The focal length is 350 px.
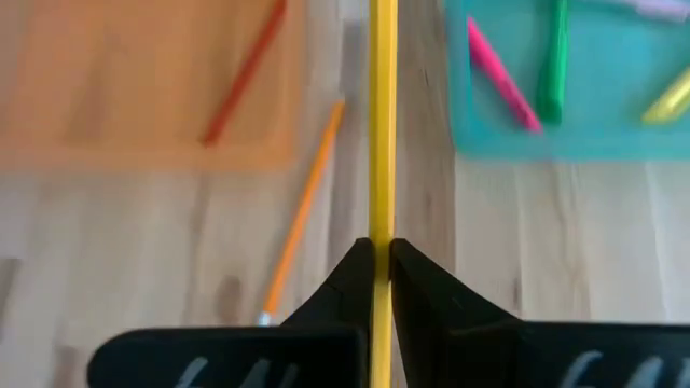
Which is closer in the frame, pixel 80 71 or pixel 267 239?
pixel 267 239

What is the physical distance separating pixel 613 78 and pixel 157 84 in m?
0.358

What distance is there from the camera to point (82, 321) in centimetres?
23.9

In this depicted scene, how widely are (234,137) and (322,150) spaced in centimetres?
7.0

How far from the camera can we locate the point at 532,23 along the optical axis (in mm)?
278

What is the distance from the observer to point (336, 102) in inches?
10.53

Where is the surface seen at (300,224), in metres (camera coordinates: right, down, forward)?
(-0.037, 0.021, 0.247)

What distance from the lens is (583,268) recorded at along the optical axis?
0.778 feet

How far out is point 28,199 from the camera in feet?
0.853

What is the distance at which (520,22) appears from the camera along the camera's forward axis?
0.279 meters

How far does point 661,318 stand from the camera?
0.228 m

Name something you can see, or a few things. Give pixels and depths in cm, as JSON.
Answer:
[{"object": "thin yellow wooden pencil", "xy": [382, 128], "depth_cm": 9.5}]

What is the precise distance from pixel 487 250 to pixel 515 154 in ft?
0.245

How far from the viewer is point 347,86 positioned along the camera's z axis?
27.2cm

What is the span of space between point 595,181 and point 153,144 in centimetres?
33.0

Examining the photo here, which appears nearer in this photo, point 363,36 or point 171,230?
point 171,230

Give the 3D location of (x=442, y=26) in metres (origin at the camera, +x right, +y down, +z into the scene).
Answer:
(0.073, -0.137, 0.282)

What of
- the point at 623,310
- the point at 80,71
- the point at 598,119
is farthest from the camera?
the point at 80,71
